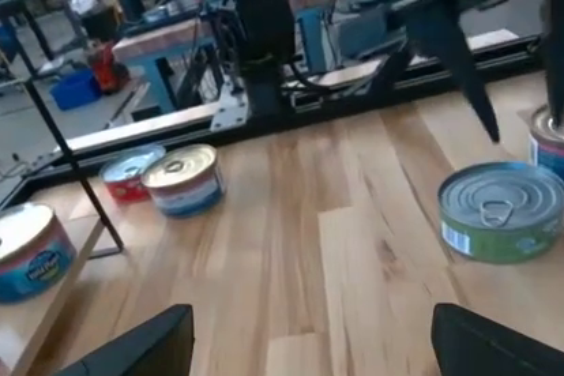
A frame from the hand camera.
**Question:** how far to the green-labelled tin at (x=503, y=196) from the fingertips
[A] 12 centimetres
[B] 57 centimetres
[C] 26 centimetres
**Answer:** [C]

